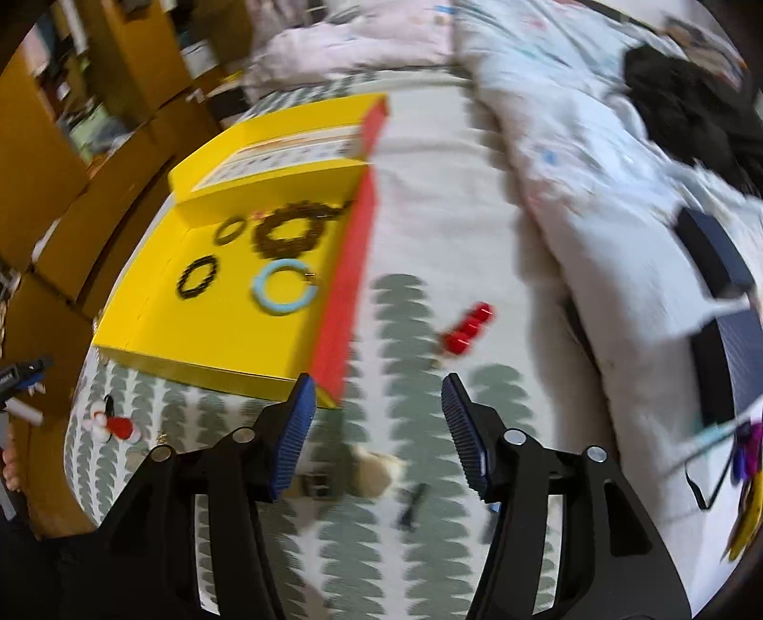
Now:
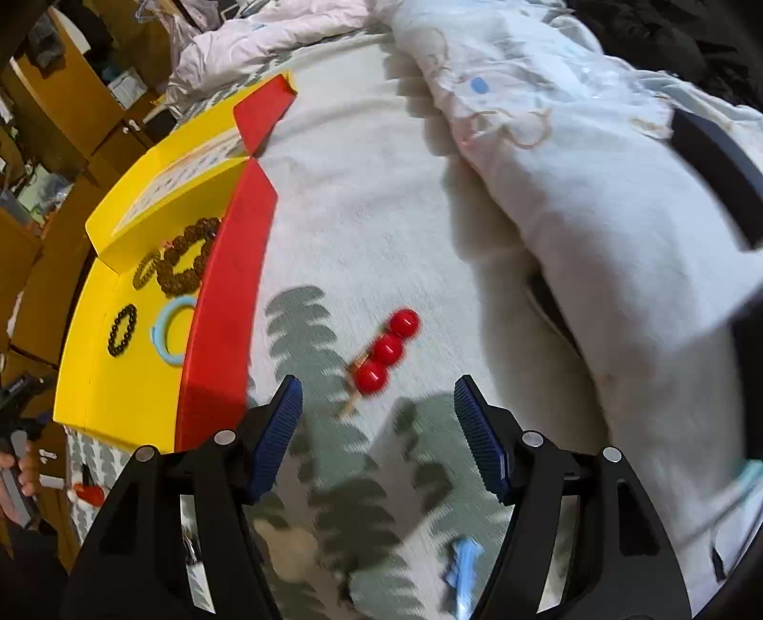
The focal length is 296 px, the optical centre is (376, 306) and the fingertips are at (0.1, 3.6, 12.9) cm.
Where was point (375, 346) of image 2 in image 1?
[462, 324]
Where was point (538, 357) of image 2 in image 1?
[563, 353]
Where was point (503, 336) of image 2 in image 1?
[543, 336]
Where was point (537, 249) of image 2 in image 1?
[572, 282]
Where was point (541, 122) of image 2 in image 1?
[591, 198]
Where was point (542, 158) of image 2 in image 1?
[586, 223]
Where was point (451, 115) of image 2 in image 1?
[524, 175]
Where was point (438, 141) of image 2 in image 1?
[509, 191]
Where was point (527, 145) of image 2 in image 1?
[578, 213]
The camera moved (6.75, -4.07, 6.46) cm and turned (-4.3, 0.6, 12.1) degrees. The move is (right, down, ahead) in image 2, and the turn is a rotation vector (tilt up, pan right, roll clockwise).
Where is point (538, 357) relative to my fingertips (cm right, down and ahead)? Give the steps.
Same point in image 1: (563, 353)
Lens distortion: too large to triangulate
Estimated depth: about 16.1 cm
Right of the camera: about 9.9 cm
Down from the camera: about 3.2 cm
Offset = (right, down, depth) - fingertips = (9.9, 3.2, 16.1) - (0.1, 3.6, 12.9) = (9.8, -0.4, 3.2) cm
If I closed now, would that point be between the fingertips? no
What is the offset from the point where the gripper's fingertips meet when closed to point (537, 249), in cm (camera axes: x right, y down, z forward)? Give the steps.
Same point in image 1: (572, 282)
Lens distortion: too large to triangulate
Estimated depth: about 15.5 cm
Right of the camera: about 9.5 cm
Down from the camera: about -3.4 cm
Offset = (right, down, depth) - fingertips = (9.5, -3.4, 15.5) - (0.1, 3.6, 12.9) = (9.4, -7.0, 2.6) cm
If I closed now, would that point be between the fingertips? no
